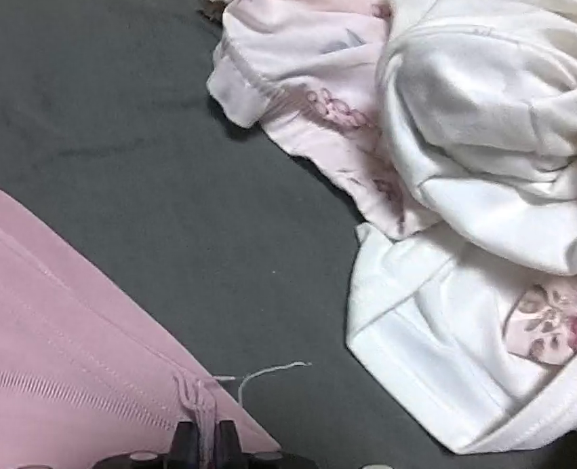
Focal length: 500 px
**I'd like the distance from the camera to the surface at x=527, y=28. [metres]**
approx. 0.146 metres

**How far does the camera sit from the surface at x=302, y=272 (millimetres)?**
approx. 192 millimetres

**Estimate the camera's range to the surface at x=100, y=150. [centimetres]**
approx. 21.2 centimetres

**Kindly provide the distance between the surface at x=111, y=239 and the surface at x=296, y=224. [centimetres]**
approx. 7.5 centimetres

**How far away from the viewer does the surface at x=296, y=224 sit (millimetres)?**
approx. 199 millimetres

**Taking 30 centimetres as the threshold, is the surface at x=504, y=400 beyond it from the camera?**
nope

